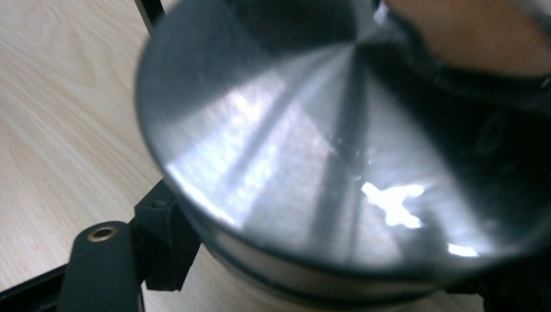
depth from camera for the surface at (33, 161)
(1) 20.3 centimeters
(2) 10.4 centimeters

(1)

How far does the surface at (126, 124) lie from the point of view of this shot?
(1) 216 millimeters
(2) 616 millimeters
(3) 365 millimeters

(1)

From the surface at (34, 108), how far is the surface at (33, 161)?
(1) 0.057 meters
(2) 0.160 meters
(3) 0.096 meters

(1)

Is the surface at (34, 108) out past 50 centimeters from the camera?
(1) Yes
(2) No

(2)

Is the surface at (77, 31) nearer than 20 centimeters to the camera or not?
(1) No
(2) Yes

(1)

